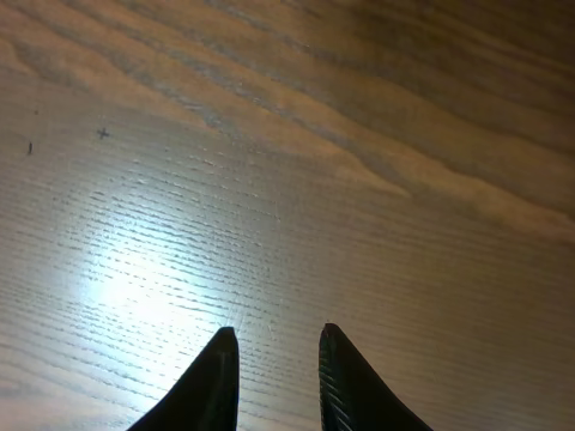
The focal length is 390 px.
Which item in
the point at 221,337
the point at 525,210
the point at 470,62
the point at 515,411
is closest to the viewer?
the point at 221,337

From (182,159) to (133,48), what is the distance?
0.06 metres

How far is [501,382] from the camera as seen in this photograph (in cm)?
24.5

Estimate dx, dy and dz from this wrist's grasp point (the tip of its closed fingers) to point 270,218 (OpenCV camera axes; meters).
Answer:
(-0.007, -0.033, 0.115)

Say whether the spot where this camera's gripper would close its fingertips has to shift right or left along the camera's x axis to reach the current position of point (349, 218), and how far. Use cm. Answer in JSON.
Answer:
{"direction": "right", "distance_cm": 3.6}

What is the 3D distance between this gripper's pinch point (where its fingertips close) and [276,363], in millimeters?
148

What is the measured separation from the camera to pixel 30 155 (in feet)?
0.64

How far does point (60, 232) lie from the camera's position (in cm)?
20.5

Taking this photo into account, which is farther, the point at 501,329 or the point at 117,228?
the point at 501,329

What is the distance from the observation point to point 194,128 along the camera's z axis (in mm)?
196

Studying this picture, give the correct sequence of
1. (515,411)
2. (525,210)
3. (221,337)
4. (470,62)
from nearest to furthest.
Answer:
(221,337)
(470,62)
(525,210)
(515,411)

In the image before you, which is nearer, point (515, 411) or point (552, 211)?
point (552, 211)

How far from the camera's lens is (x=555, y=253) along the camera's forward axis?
0.23 meters

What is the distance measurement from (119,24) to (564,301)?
0.29 m

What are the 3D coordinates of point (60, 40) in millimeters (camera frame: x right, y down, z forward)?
(-109, -84, 182)

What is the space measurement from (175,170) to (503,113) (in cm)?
17.3

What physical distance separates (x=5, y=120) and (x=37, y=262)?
7.7 cm

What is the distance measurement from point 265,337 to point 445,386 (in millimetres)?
117

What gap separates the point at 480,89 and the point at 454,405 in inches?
7.51

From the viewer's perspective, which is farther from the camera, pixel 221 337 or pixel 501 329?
pixel 501 329

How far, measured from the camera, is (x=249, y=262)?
21.6 cm

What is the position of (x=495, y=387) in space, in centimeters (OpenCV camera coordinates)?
(13.0, 10.8, 24.6)

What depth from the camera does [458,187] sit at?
0.21m

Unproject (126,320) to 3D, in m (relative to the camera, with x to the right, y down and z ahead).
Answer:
(-0.093, 0.060, 0.220)

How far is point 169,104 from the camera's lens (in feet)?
0.63

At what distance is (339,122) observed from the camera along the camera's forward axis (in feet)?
0.66

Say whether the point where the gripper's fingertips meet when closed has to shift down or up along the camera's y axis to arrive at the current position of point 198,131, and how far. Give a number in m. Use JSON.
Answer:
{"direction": "up", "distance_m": 0.077}
